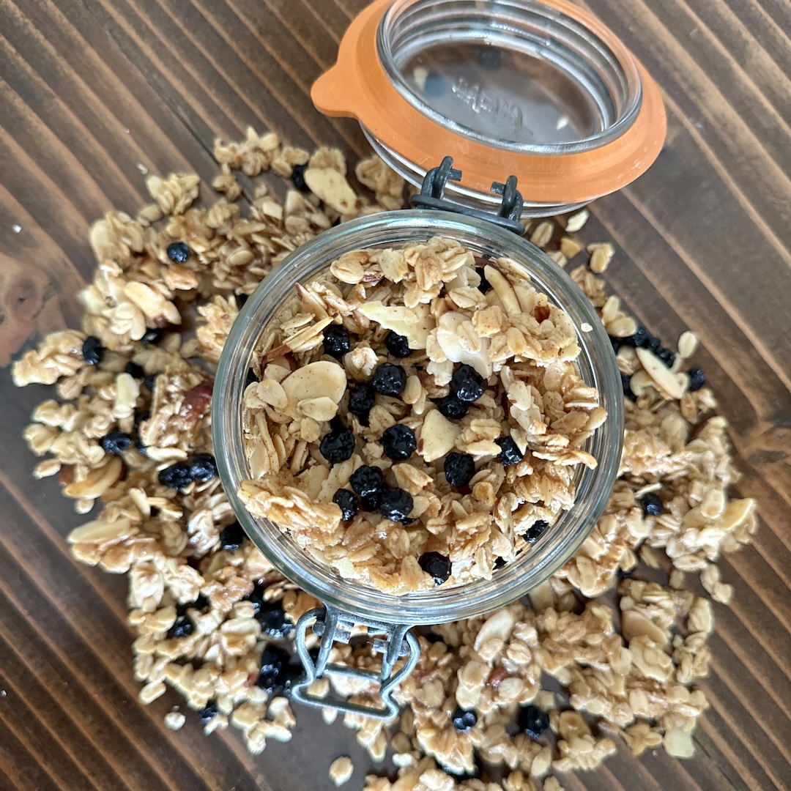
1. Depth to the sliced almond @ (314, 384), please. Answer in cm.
The sliced almond @ (314, 384) sits about 22.1 cm away.
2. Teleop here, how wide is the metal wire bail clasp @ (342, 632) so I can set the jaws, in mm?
Around 30 mm, I'd say.
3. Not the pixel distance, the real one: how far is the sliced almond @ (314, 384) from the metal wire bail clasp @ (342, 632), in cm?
The distance is about 6.6 cm.
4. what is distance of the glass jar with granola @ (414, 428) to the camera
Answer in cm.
22.3 cm or so.
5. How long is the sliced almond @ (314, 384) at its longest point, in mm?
Best guess, 16 mm.
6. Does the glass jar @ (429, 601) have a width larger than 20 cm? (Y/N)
N.
